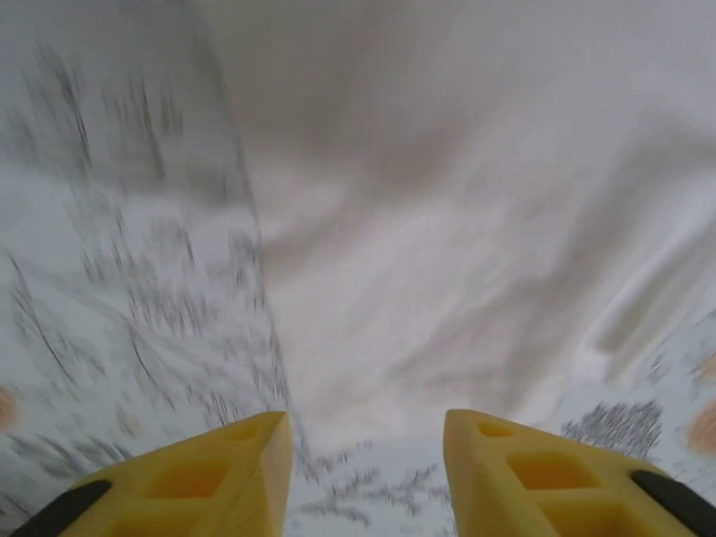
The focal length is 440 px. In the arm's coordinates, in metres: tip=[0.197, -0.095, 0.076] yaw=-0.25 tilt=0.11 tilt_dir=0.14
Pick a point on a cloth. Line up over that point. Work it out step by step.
Cloth: at (481, 176)
Spot straight below the gripper: (348, 291)
Error right in the image ≈ 0.043 m
Error up in the image ≈ 0.040 m
Image right, in the arm's axes = (cos(yaw), sin(yaw)) = (cos(-0.25), sin(-0.25)) = (0.969, -0.247)
Image up, in the arm's axes = (-sin(yaw), cos(yaw)) = (0.247, 0.969)
Move = error right * image right + error up * image up = 0.043 * (0.969, -0.247) + 0.040 * (0.247, 0.969) = (0.052, 0.028) m
New position = tip + move = (0.197, -0.095) + (0.052, 0.028) = (0.249, -0.067) m
Length of the move = sqrt(0.052^2 + 0.028^2) = 0.059 m
Lined up already (within 0.02 m)? 0.059 >= 0.02, so no
